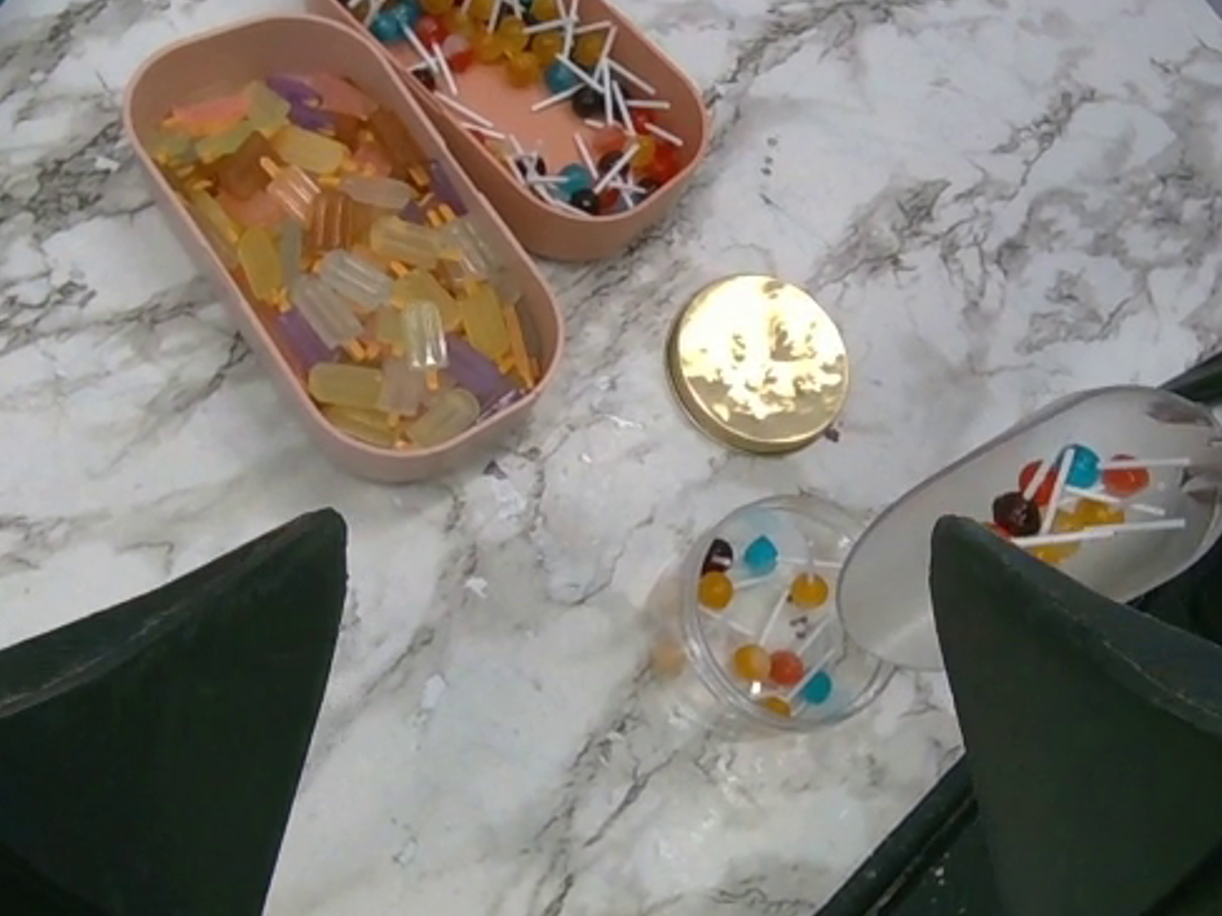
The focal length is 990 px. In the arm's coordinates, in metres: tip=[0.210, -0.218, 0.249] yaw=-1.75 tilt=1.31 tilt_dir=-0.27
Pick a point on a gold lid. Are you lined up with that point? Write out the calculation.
Gold lid: pixel (759, 365)
Spot straight below the gripper: (466, 721)
Offset right in the picture: about 0.113 m
Offset up in the picture: about 0.154 m
Picture right, in the arm's axes = (cos(yaw), sin(yaw)) = (cos(-1.75), sin(-1.75)) = (-0.178, -0.984)
Picture up, in the arm's axes = (-sin(yaw), cos(yaw)) = (0.984, -0.178)
Move = offset right * picture right + offset up * picture up = 0.113 * (-0.178, -0.984) + 0.154 * (0.984, -0.178) = (0.131, -0.139) m
Goal = tip + move = (0.210, -0.218) + (0.131, -0.139) = (0.341, -0.357) m
Length of the move = sqrt(0.131^2 + (-0.139)^2) = 0.191 m
Lined up (within 0.02 m)? 0.191 >= 0.02, so no
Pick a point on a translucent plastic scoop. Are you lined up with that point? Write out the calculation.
Translucent plastic scoop: pixel (1115, 483)
Spot straight below the gripper: (466, 721)
Offset right in the picture: about 0.161 m
Offset up in the picture: about 0.052 m
Picture right, in the arm's axes = (cos(yaw), sin(yaw)) = (cos(-1.75), sin(-1.75)) = (-0.178, -0.984)
Picture up, in the arm's axes = (-sin(yaw), cos(yaw)) = (0.984, -0.178)
Move = offset right * picture right + offset up * picture up = 0.161 * (-0.178, -0.984) + 0.052 * (0.984, -0.178) = (0.023, -0.168) m
Goal = tip + move = (0.210, -0.218) + (0.023, -0.168) = (0.233, -0.386) m
Length of the move = sqrt(0.023^2 + (-0.168)^2) = 0.170 m
Lined up (within 0.02 m)? 0.170 >= 0.02, so no
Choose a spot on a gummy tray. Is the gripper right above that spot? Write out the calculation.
Gummy tray: pixel (196, 69)
Spot straight below the gripper: (466, 721)
Offset right in the picture: about -0.128 m
Offset up in the picture: about 0.233 m
Picture right, in the arm's axes = (cos(yaw), sin(yaw)) = (cos(-1.75), sin(-1.75)) = (-0.178, -0.984)
Picture up, in the arm's axes = (-sin(yaw), cos(yaw)) = (0.984, -0.178)
Move = offset right * picture right + offset up * picture up = -0.128 * (-0.178, -0.984) + 0.233 * (0.984, -0.178) = (0.252, 0.084) m
Goal = tip + move = (0.210, -0.218) + (0.252, 0.084) = (0.462, -0.134) m
Length of the move = sqrt(0.252^2 + 0.084^2) = 0.266 m
Lined up (within 0.02 m)? 0.266 >= 0.02, so no
